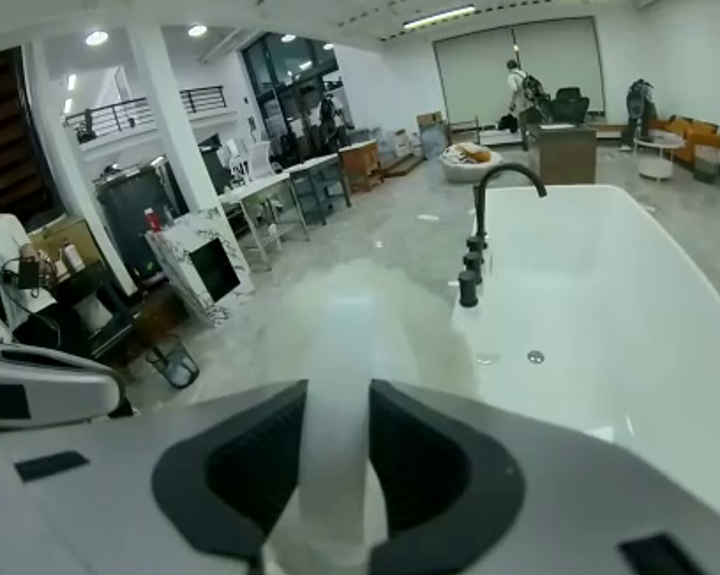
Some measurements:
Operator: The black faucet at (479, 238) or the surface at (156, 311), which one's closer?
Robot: black faucet at (479, 238)
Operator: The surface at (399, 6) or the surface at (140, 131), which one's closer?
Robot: surface at (399, 6)
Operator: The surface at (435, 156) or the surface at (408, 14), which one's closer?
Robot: surface at (408, 14)
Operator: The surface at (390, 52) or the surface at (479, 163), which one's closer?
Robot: surface at (479, 163)
